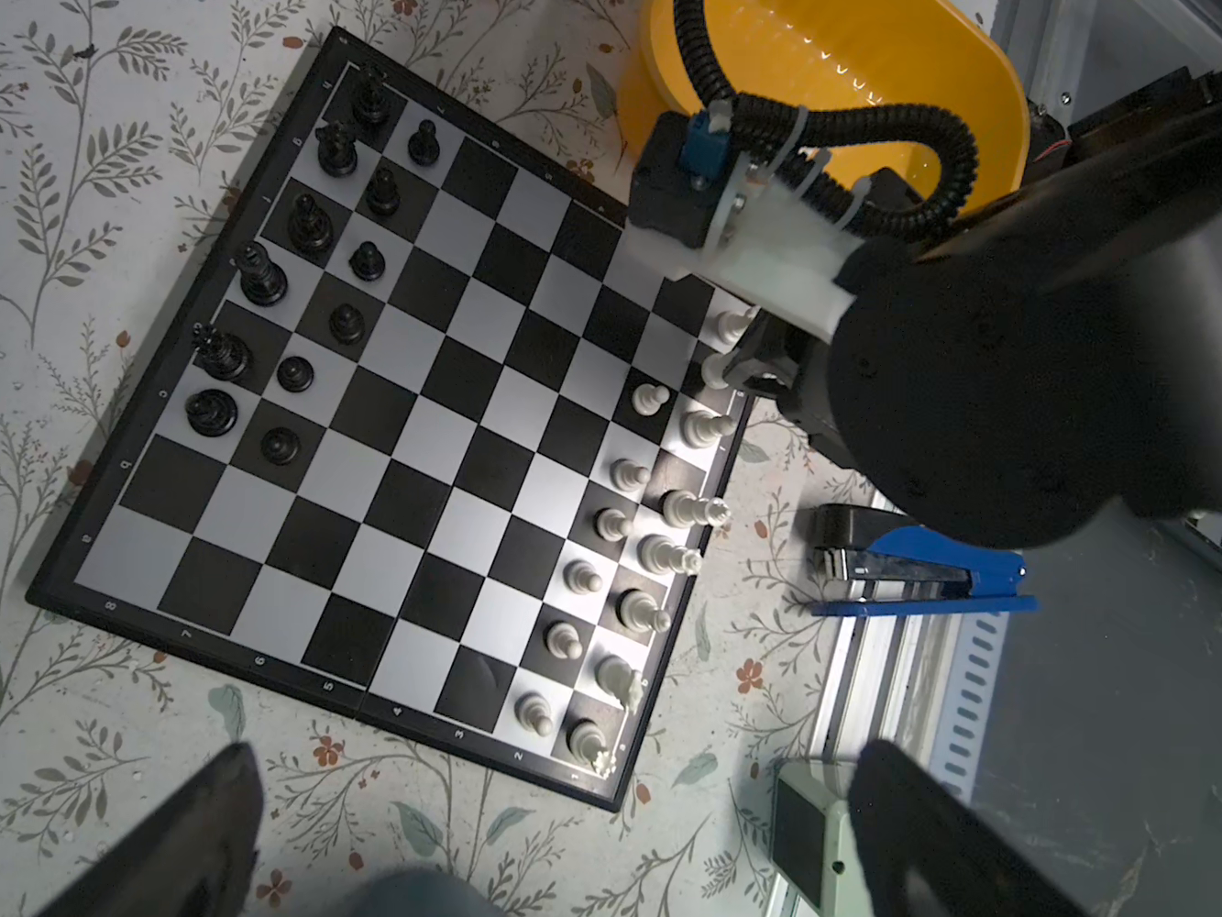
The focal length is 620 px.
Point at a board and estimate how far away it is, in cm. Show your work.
Pixel: (356, 574)
Edges: (321, 706), (524, 143)
Span in pixels = √((524 − 321)² + (706 − 143)²) = 598 px
Real span ≈ 28.1 cm
Distance from the camera = focal length × real span ÷ span in pixels = 620 × 28.1 ÷ 598 = 29.1 cm
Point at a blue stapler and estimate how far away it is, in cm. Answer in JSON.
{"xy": [869, 544], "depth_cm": 36.0}
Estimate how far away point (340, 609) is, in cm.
28.6
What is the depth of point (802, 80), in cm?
40.8
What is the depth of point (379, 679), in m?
0.288
